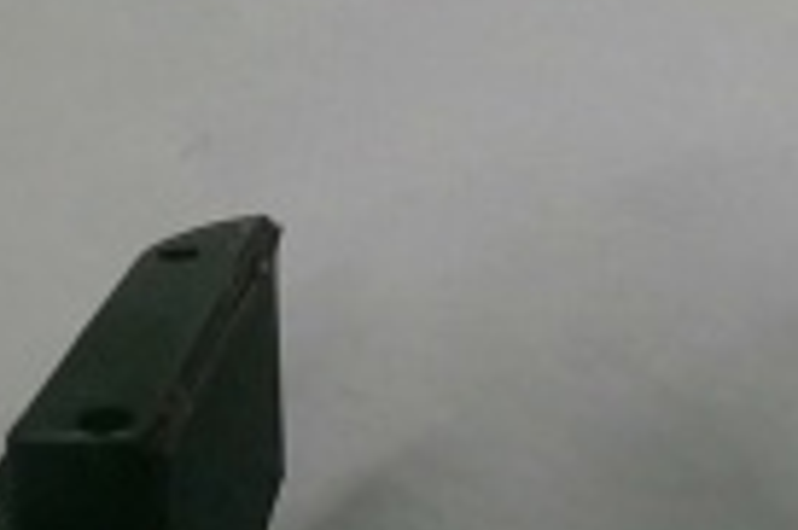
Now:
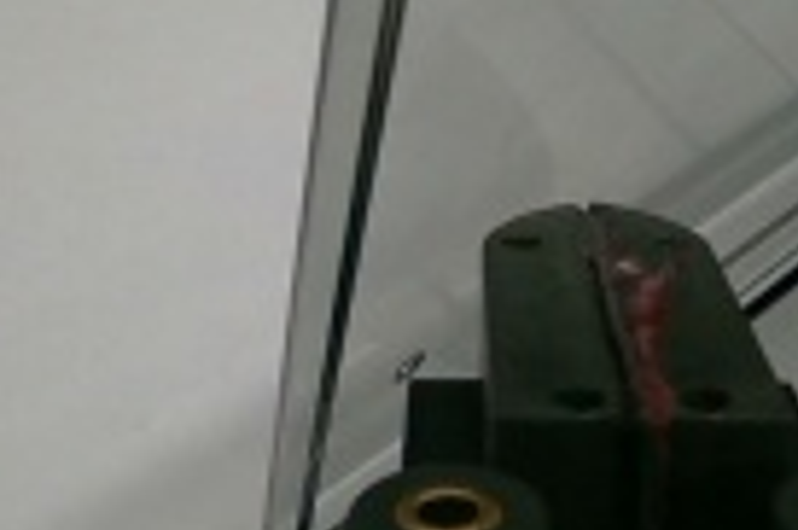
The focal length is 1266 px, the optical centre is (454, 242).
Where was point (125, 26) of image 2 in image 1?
out of view
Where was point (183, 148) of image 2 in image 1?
out of view
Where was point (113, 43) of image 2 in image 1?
out of view
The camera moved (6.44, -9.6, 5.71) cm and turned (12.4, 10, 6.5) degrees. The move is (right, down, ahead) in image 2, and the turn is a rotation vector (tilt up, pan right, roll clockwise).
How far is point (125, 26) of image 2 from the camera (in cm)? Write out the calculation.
In image 1: out of view, so can't triangulate
Depth: about 25.7 cm
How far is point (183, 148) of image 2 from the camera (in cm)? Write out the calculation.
In image 1: out of view, so can't triangulate
Depth: about 23.0 cm
